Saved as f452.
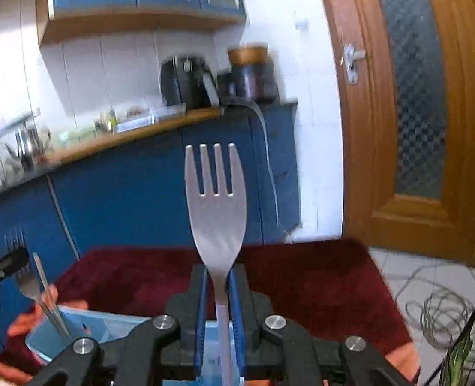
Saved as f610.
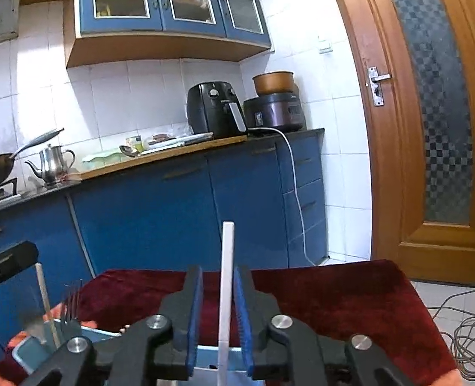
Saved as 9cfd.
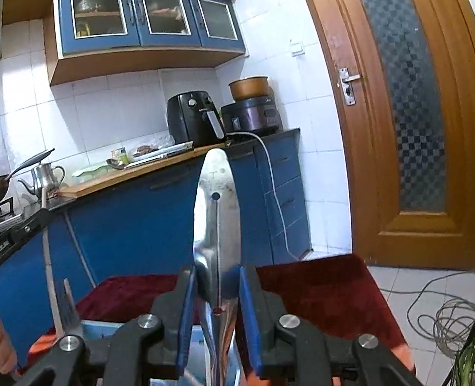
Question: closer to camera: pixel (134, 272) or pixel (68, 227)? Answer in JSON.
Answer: {"estimate": "pixel (68, 227)"}

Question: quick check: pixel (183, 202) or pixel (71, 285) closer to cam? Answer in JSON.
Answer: {"estimate": "pixel (71, 285)"}

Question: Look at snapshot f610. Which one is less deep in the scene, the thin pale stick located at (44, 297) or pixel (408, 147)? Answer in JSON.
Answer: {"estimate": "thin pale stick located at (44, 297)"}

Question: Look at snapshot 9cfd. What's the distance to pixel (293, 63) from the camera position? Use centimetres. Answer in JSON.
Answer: {"estimate_cm": 133.3}

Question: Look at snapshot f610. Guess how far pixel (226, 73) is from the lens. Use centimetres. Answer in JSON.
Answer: {"estimate_cm": 156.8}

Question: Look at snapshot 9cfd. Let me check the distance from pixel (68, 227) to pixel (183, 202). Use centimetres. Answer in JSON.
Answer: {"estimate_cm": 41.6}

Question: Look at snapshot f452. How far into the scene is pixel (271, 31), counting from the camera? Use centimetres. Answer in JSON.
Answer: {"estimate_cm": 129.4}

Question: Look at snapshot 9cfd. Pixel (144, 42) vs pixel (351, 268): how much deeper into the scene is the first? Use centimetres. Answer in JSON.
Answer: {"estimate_cm": 57.4}

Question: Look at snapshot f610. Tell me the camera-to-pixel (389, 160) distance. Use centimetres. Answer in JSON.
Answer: {"estimate_cm": 106.8}

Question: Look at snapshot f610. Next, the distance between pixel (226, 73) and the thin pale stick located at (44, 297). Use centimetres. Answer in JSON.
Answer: {"estimate_cm": 164.6}

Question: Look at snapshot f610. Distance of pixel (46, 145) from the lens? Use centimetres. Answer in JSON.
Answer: {"estimate_cm": 89.5}

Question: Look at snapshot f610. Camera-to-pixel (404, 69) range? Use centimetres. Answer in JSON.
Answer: {"estimate_cm": 89.5}

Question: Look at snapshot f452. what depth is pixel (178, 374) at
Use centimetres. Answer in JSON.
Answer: {"estimate_cm": 6.1}

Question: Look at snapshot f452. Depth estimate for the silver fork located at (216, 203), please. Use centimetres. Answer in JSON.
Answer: {"estimate_cm": 13.7}

